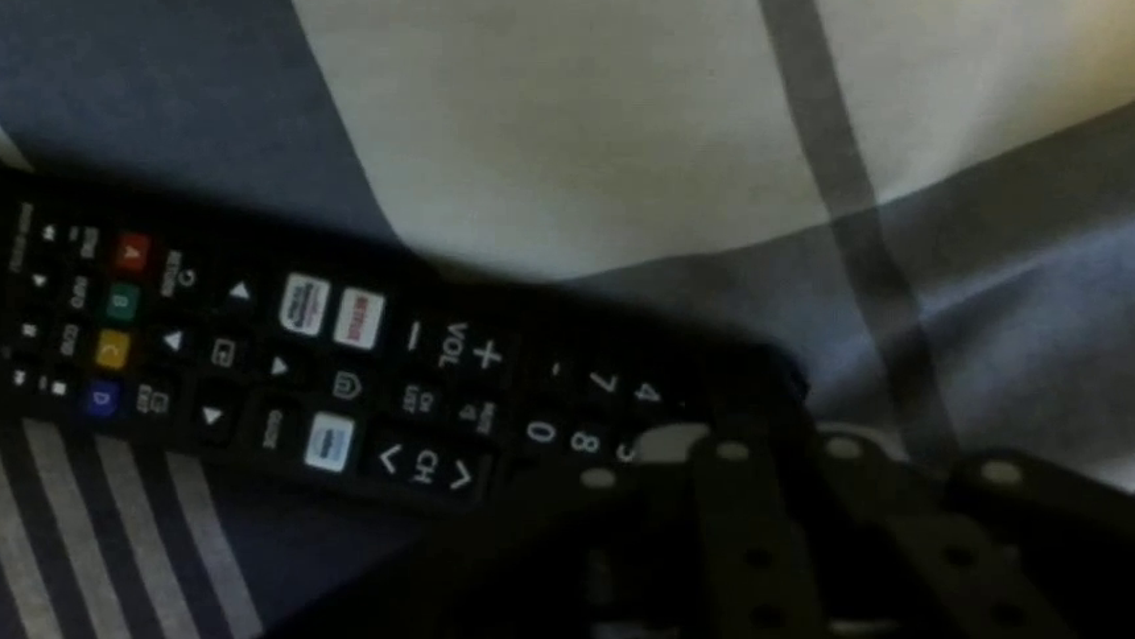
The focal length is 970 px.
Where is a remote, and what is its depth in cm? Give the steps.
Position in the image: (294, 338)
Opposite edges: (317, 482), (372, 242)
Apparent span = √((372 - 317)² + (482 - 242)²) = 246 px
Actual span ≈ 4.5 cm
Depth = focal length × actual span / apparent span = 970 × 4.5 / 246 = 17.7 cm
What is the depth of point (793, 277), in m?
0.172
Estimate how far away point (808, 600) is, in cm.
9.1
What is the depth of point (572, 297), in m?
0.179
